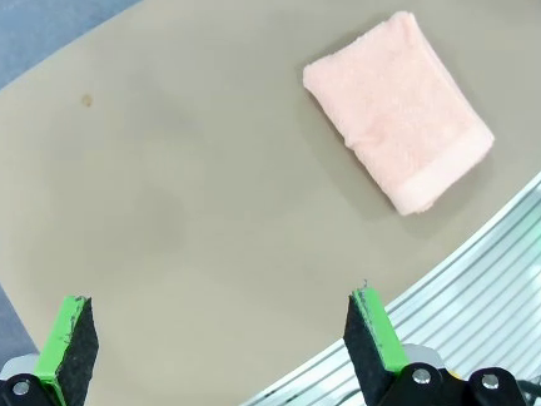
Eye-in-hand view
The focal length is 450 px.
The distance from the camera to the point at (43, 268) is 596 millimeters.
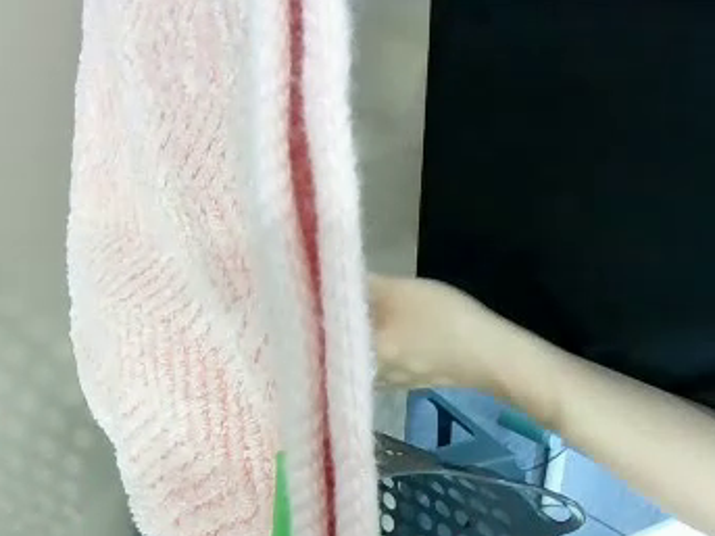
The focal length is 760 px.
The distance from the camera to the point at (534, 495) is 435 millimeters.
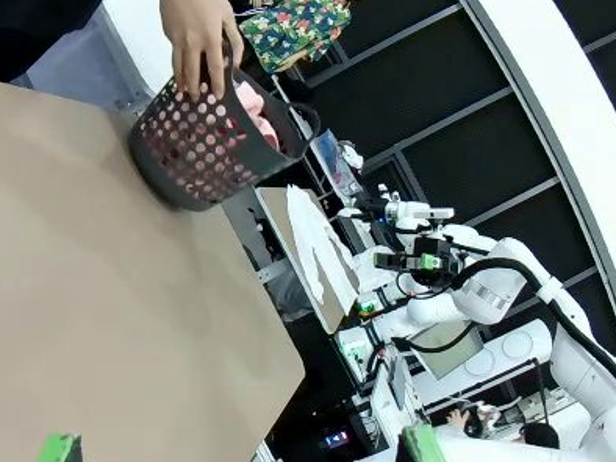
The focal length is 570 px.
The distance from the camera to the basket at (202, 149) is 828 millimeters.
